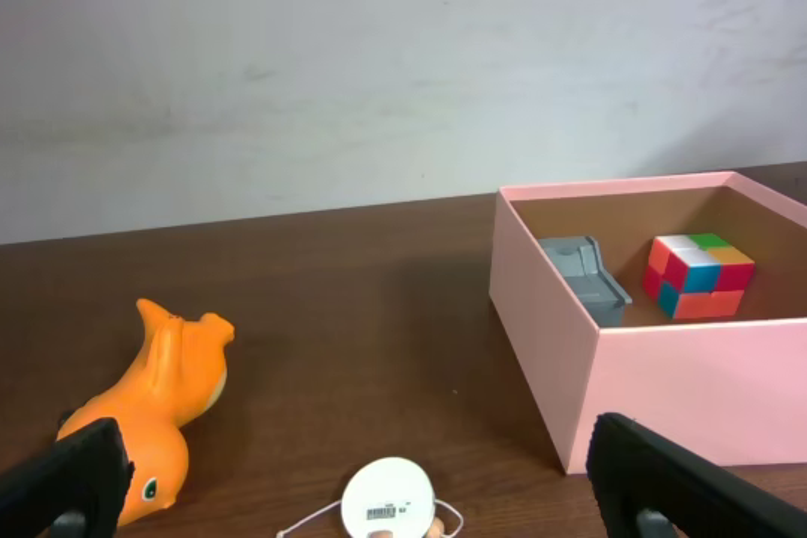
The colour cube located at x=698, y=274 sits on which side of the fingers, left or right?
Hmm, right.

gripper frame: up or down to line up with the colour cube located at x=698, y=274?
It's down.

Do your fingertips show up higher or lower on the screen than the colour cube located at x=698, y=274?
In the shot, the fingertips appear lower than the colour cube located at x=698, y=274.

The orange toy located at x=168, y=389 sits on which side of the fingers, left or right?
Hmm, left.

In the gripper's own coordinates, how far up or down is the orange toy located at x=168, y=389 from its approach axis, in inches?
Move 4.3 in down.

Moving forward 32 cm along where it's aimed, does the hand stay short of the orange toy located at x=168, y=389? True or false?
false

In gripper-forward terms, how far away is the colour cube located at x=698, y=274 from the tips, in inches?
Around 10.0 in forward.

